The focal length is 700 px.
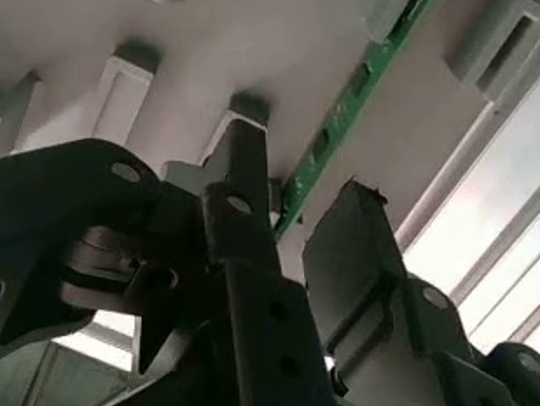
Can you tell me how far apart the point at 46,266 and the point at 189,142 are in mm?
179

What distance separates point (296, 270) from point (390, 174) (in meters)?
0.06

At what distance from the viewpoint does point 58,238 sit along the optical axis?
10.0cm

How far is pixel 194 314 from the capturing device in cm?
10.1

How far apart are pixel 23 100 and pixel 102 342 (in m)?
0.14

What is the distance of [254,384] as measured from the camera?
0.08m

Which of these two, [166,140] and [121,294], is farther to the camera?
[166,140]

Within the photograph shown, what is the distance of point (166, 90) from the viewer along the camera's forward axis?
270mm

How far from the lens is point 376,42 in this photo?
0.25 metres

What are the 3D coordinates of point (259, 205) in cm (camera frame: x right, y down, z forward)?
(-0.2, 0.1, 12.4)

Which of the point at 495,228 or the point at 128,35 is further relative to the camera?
the point at 495,228

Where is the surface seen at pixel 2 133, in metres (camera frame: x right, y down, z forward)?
(-0.097, -0.025, 0.250)

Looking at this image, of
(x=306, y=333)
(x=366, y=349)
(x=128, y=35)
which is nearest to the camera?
(x=306, y=333)

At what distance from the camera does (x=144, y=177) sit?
115 millimetres

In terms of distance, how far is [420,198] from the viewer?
29.5 centimetres

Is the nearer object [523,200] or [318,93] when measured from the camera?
[318,93]

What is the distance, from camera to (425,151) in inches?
11.13

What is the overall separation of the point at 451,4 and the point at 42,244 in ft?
0.66

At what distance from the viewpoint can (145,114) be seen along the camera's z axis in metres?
0.27

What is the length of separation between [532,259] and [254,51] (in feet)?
0.52

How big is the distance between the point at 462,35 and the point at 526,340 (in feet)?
0.52

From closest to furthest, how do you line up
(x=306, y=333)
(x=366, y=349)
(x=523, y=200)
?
1. (x=306, y=333)
2. (x=366, y=349)
3. (x=523, y=200)

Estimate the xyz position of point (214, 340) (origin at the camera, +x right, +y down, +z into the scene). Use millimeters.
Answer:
(-7, 18, 91)
